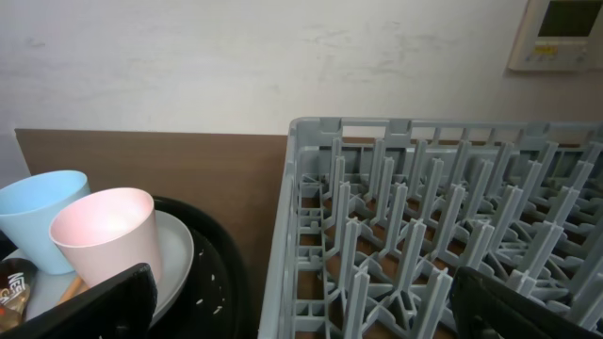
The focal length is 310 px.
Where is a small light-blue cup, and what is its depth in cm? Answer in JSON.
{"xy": [39, 196], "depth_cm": 30.5}
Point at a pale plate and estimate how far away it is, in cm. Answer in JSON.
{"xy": [176, 246], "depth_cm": 33.2}
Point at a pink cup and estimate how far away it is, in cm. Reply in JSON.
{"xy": [104, 229], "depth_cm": 28.2}
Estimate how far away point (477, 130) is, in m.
0.41
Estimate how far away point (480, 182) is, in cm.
36.5
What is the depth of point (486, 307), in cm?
7.7
